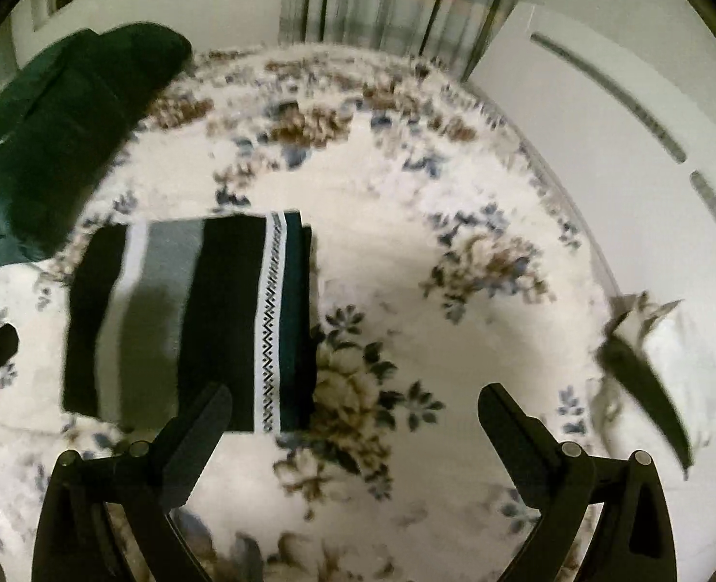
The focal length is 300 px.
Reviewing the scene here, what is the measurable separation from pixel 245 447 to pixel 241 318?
117mm

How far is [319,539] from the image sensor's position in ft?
0.642

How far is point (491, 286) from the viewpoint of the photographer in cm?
35.1

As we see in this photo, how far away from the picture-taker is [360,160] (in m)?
0.423

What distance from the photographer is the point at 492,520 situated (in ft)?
0.703

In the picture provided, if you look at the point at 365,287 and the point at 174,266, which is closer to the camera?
the point at 174,266

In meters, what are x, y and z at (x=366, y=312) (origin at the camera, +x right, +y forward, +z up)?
(0.009, 0.309, -0.022)

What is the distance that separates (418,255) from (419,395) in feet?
0.549

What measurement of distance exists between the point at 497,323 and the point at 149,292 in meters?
0.375

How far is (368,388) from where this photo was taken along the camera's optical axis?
0.271 m

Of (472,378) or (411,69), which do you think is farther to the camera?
(411,69)

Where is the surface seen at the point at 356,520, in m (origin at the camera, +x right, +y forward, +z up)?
(-0.002, 0.208, -0.205)

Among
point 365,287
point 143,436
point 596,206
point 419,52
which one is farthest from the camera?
point 419,52

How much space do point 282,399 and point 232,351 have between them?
0.182 ft

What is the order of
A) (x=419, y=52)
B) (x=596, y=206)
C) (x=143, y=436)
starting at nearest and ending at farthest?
(x=143, y=436) < (x=596, y=206) < (x=419, y=52)

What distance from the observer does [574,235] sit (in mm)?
452

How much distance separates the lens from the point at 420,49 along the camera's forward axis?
888mm

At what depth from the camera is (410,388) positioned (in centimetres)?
27.7

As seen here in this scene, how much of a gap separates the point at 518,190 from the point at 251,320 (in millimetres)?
503

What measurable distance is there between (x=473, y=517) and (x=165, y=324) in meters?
0.343

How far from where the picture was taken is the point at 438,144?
0.489 metres

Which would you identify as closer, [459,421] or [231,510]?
[231,510]

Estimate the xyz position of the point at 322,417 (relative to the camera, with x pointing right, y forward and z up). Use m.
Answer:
(-0.033, 0.251, -0.115)
